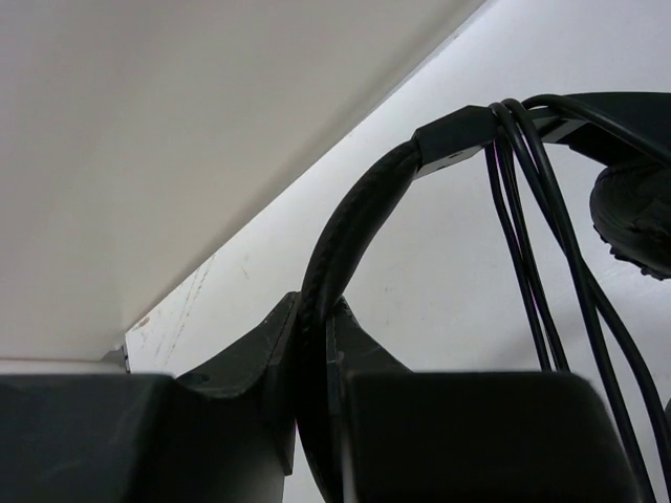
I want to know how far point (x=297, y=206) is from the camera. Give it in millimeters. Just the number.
532

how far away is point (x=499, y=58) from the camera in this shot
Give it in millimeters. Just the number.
414

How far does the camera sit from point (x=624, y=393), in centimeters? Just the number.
29.9

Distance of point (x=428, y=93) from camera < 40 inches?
Yes

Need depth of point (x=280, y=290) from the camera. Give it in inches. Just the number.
20.4

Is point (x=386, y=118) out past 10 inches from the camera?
Yes

